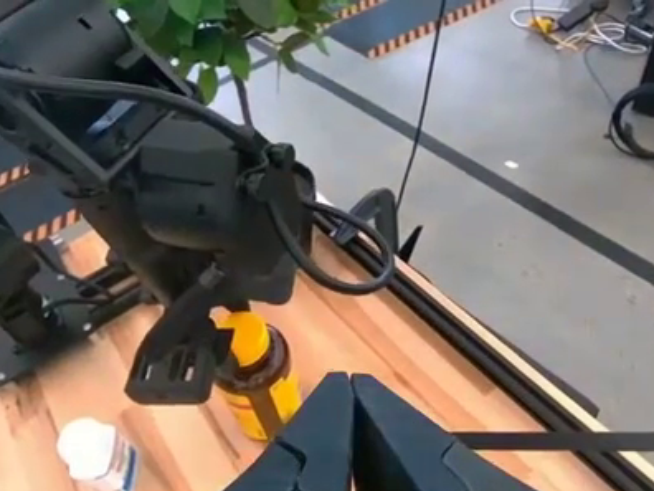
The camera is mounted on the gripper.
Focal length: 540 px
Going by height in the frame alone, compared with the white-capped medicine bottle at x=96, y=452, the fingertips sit higher.
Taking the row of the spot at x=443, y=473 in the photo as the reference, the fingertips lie above it.
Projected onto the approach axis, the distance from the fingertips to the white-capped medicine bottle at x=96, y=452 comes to 292 millimeters.
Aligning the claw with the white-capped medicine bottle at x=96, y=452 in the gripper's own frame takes 188 millimeters to the left and 229 millimeters down.
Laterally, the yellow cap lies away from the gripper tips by 52 millimeters to the left.
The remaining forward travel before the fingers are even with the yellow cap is 293 millimeters.
